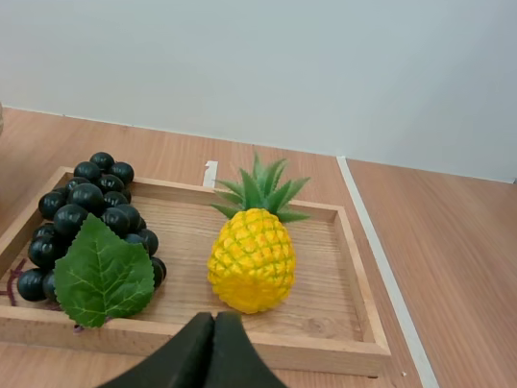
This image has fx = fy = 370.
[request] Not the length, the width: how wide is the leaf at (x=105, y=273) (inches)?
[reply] Approximately 2.1 inches.
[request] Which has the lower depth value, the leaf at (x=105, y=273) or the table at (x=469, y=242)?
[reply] The leaf.
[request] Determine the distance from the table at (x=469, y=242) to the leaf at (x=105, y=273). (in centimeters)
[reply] Approximately 35.6 centimeters.
